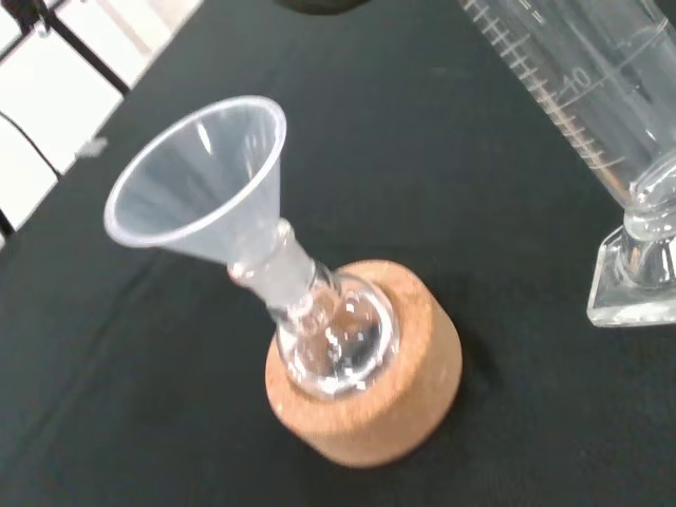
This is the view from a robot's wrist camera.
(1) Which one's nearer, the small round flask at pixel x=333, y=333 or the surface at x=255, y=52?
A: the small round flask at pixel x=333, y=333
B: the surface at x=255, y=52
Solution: A: the small round flask at pixel x=333, y=333
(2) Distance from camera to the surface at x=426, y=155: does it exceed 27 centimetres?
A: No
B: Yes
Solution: B: Yes
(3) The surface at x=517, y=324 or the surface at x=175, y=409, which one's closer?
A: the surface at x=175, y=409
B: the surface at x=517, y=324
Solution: B: the surface at x=517, y=324
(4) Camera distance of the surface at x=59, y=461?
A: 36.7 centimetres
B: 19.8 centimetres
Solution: A: 36.7 centimetres
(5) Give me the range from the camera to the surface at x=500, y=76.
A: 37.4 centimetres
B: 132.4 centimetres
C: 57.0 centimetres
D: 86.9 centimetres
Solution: A: 37.4 centimetres
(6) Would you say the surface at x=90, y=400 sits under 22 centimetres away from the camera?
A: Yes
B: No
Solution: B: No
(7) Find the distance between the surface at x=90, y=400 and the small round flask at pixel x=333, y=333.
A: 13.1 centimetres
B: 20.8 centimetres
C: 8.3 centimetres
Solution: B: 20.8 centimetres
